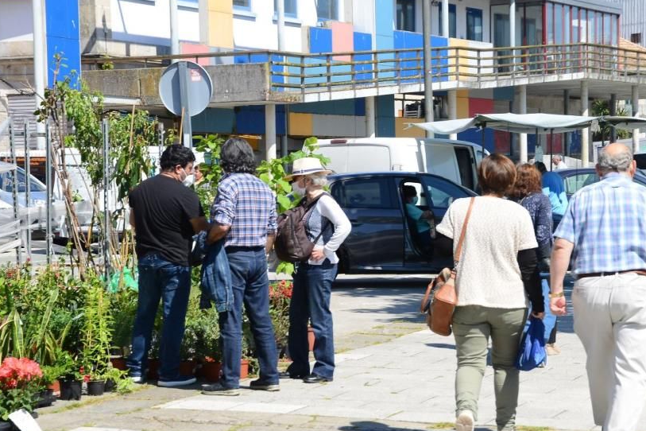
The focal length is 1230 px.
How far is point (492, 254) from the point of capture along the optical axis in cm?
650

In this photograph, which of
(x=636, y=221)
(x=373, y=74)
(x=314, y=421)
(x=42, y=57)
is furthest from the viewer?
(x=373, y=74)

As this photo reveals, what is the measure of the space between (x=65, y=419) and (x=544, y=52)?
37566 mm

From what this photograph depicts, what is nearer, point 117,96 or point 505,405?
point 505,405

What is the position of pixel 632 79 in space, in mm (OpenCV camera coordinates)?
(11319, -4960, 45169)

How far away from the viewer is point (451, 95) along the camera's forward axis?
40.3 metres

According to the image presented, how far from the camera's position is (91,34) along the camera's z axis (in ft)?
104

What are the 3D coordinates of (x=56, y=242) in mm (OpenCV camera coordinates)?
(-4940, 492, 22663)

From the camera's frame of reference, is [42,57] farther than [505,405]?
Yes

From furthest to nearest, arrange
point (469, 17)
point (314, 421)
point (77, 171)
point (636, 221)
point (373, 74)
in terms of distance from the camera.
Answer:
1. point (469, 17)
2. point (373, 74)
3. point (77, 171)
4. point (314, 421)
5. point (636, 221)

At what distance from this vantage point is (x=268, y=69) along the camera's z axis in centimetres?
3208

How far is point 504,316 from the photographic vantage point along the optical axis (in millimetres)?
6500

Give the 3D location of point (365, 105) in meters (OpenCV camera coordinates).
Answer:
(1.31, -3.41, 38.16)

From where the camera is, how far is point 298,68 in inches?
1416

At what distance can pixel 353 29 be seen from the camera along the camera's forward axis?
41.4m

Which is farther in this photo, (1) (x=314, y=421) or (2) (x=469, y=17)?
(2) (x=469, y=17)

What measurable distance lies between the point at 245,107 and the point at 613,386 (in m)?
28.7

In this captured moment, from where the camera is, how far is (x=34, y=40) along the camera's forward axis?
27336 millimetres

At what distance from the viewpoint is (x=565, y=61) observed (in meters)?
42.0

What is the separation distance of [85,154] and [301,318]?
3083 millimetres

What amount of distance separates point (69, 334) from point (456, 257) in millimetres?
3252

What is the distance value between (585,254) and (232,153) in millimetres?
2920

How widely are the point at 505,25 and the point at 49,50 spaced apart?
25387 millimetres
